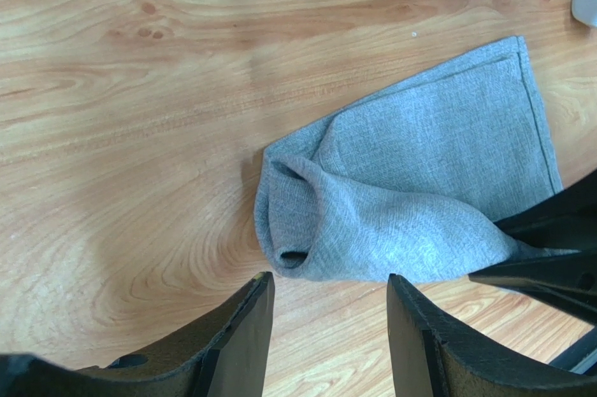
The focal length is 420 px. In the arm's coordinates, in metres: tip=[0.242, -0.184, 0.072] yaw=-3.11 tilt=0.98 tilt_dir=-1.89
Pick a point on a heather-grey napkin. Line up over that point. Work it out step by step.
Heather-grey napkin: at (381, 156)
Going straight down, the gripper lands at: (296, 278)
Offset right in the image: about 0.064 m
Offset up in the image: about 0.064 m
Image right, in the arm's axes = (cos(yaw), sin(yaw)) = (cos(-3.11), sin(-3.11)) = (-1.000, -0.032)
Image up, in the arm's axes = (-sin(yaw), cos(yaw)) = (0.032, -1.000)
Move = offset right * image right + offset up * image up = 0.064 * (-1.000, -0.032) + 0.064 * (0.032, -1.000) = (-0.062, -0.066) m
New position = tip + move = (0.242, -0.184) + (-0.062, -0.066) = (0.180, -0.250) m
Length of the move = sqrt((-0.062)^2 + (-0.066)^2) = 0.091 m
Lined up before the move (within 0.02 m)? 0.091 >= 0.02, so no
